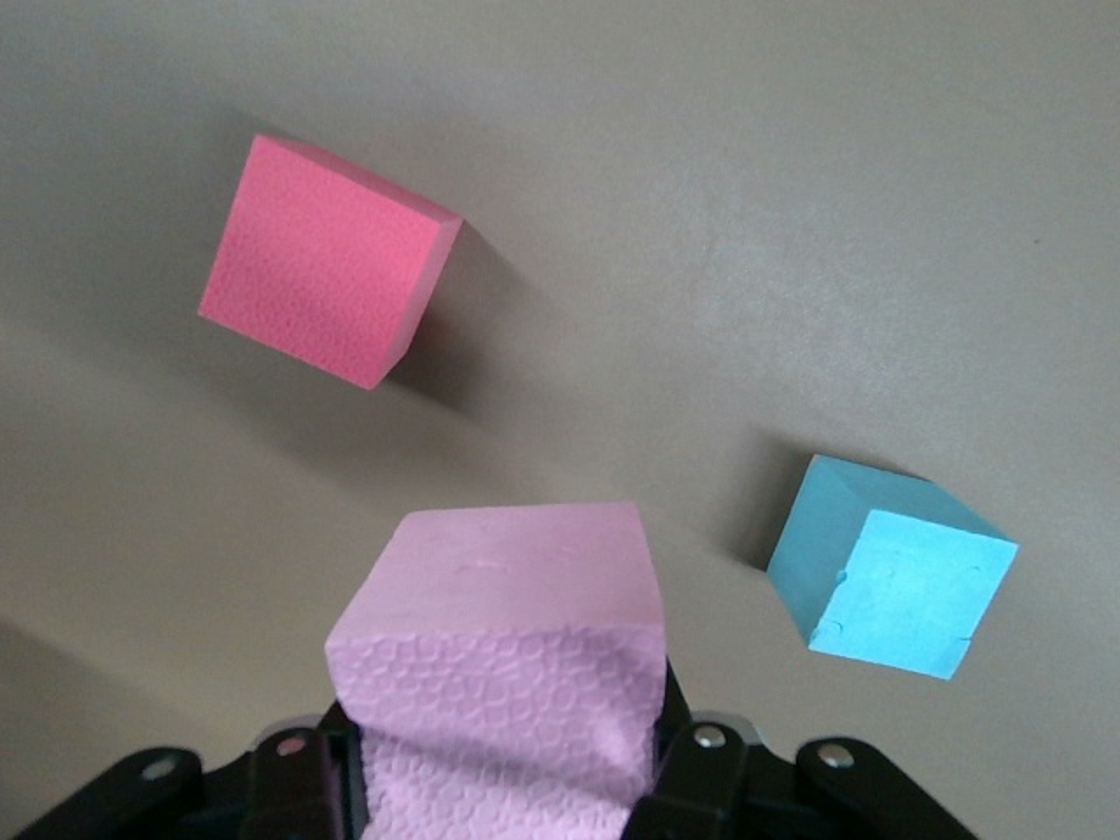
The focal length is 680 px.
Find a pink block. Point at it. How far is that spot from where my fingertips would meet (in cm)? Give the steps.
Where the fingertips would meet: at (519, 669), depth ≈ 16.4 cm
Pink block: at (496, 655), depth ≈ 11.3 cm
Forward = object depth - fingertip depth = 11.3 - 16.4 = -5.1 cm
Right of the fingertips ≈ -0.1 cm
Down from the fingertips ≈ -2.1 cm
Total distance = sqrt(forward^2 + right^2 + down^2) = sqrt((-5.1)^2 + (-0.1)^2 + (-2.1)^2) = 5.5 cm
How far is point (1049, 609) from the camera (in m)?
0.32
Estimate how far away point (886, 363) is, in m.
0.28
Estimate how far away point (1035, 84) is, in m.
0.25
